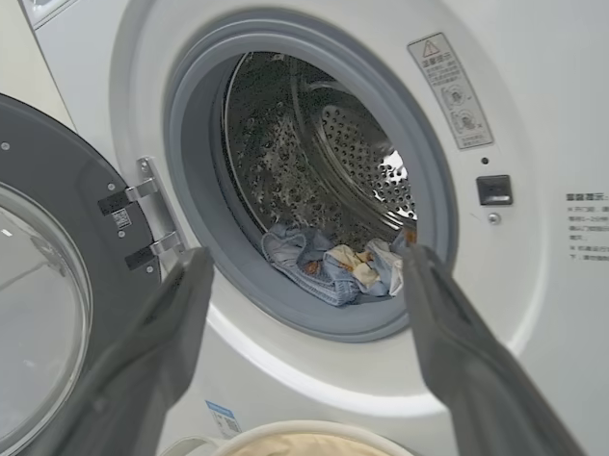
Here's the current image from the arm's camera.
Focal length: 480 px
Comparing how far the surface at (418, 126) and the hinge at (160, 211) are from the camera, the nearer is the surface at (418, 126).
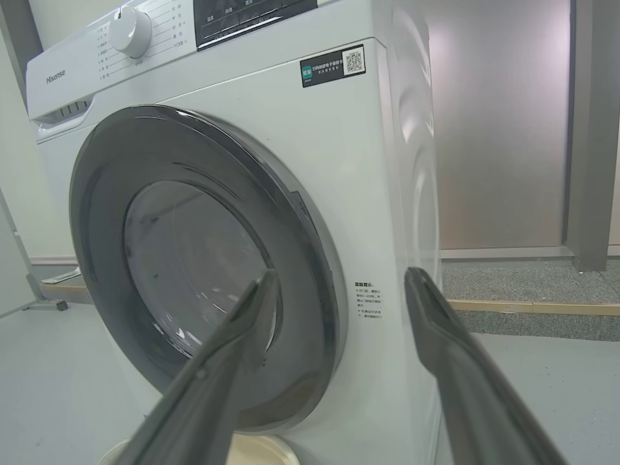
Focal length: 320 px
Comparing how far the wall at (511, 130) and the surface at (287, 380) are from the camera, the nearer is the surface at (287, 380).
